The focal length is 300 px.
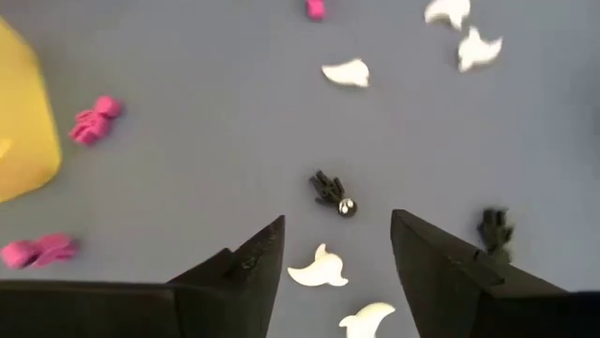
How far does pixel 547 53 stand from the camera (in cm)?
22.6

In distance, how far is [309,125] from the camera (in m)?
0.20

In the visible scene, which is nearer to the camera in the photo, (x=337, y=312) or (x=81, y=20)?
(x=337, y=312)

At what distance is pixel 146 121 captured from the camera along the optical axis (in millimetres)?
202

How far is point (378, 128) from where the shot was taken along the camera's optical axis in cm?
20.7

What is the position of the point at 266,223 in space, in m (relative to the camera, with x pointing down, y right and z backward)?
(0.032, -0.022, -0.188)

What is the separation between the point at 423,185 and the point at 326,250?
76mm

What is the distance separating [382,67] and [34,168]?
0.749ft

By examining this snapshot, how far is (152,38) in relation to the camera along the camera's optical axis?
0.22 meters

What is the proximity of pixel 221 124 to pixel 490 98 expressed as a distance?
190 millimetres

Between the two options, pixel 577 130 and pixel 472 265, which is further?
pixel 577 130

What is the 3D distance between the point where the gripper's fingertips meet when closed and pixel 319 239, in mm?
81

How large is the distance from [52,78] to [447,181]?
0.911 ft

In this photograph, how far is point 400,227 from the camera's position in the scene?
0.302ft

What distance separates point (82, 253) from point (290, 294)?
0.13 meters

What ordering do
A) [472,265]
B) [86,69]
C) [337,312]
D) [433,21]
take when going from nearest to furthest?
[472,265] < [337,312] < [86,69] < [433,21]

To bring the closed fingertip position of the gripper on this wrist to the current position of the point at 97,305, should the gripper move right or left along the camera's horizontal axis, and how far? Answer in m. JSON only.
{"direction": "left", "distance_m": 0.034}

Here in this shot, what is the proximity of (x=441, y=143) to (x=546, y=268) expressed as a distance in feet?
0.33

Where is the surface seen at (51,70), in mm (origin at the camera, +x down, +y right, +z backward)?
(-70, -175, -209)

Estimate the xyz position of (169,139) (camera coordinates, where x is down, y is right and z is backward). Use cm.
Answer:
(-2.2, -8.8, -20.0)

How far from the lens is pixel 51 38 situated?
0.21 m

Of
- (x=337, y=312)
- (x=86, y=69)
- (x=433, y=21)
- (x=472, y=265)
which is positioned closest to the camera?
(x=472, y=265)

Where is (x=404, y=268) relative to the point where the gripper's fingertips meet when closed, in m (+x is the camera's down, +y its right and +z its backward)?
(0.010, 0.021, 0.018)

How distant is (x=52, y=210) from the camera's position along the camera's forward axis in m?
0.19

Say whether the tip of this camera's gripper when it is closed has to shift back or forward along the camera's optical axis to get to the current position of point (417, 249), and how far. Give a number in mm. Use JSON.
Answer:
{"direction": "back", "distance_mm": 27}

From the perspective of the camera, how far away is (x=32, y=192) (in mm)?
188
